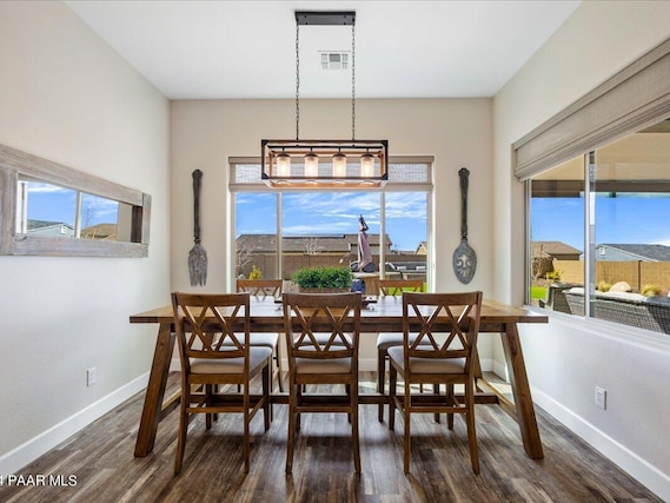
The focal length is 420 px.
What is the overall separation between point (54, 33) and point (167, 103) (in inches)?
67.1

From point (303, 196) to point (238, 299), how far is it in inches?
97.7

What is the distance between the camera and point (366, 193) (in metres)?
4.62

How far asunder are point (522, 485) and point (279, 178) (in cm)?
238

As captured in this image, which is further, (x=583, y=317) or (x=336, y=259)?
(x=336, y=259)

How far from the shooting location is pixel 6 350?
2313 mm

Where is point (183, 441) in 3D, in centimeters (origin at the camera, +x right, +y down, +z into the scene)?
(-85, 106, 235)

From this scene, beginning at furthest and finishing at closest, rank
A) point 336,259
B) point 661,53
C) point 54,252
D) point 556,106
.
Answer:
point 336,259
point 556,106
point 54,252
point 661,53

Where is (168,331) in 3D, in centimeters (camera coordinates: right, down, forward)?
(-103, 49, 260)

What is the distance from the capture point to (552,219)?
344cm

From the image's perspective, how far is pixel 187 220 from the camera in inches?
176

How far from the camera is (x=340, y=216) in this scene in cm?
462

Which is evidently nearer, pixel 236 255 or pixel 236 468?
pixel 236 468

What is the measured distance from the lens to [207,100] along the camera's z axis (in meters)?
4.46

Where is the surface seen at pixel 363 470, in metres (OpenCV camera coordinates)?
(0.16, 1.22, 2.34)

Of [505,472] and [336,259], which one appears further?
[336,259]

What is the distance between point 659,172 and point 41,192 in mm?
3580

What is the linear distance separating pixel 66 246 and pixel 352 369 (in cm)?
200

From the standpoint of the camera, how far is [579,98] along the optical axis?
9.34 feet

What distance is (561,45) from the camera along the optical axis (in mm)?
3059

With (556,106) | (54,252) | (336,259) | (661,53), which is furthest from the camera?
(336,259)

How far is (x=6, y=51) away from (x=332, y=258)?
314 cm

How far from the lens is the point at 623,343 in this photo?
2387 millimetres
